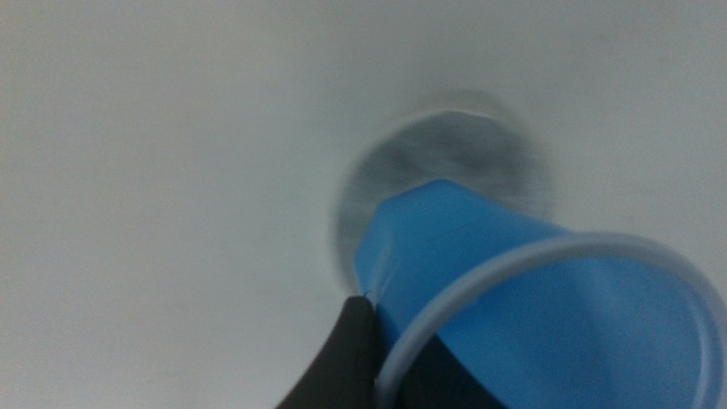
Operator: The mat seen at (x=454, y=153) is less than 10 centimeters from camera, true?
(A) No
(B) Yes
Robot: A
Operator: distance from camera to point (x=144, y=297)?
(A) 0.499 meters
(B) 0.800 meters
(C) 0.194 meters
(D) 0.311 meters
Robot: C
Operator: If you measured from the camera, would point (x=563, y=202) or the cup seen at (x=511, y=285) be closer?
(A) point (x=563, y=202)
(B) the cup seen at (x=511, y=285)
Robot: B
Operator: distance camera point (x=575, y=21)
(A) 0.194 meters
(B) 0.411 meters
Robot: A
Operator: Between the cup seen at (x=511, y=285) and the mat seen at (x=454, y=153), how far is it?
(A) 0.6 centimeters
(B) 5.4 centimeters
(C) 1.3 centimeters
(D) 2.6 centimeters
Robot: B
